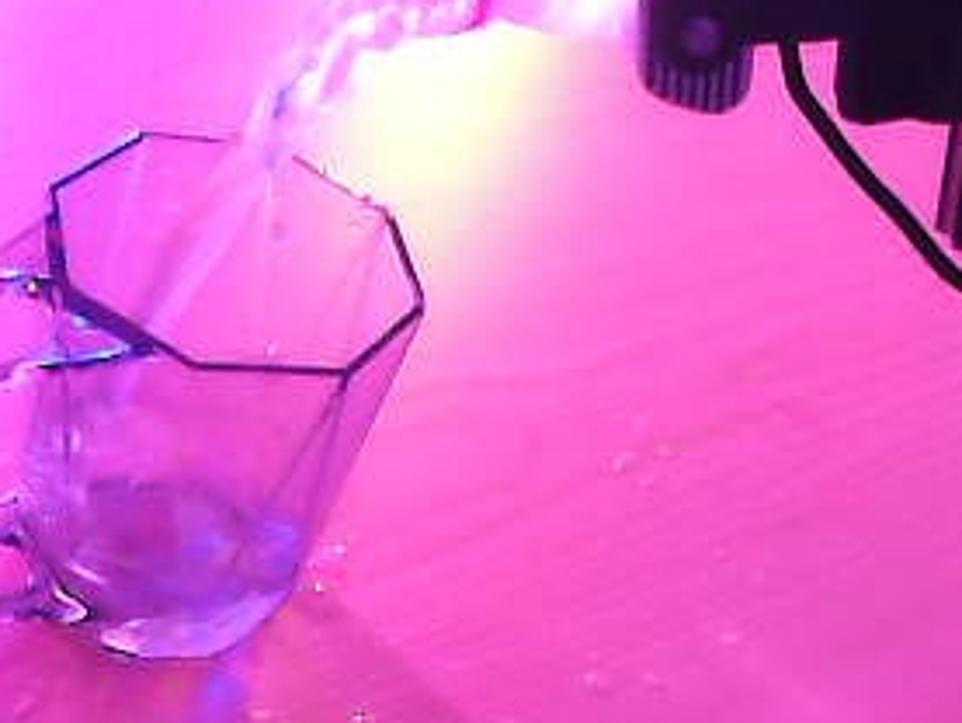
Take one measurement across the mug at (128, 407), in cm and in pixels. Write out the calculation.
True size ≈ 12.0 cm
Edges: (31, 612), (251, 151)
Size in pixels = √((251 − 31)² + (612 − 151)²) = 511 px
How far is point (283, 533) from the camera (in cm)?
35.5
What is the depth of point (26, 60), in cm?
56.0
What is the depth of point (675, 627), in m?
0.430
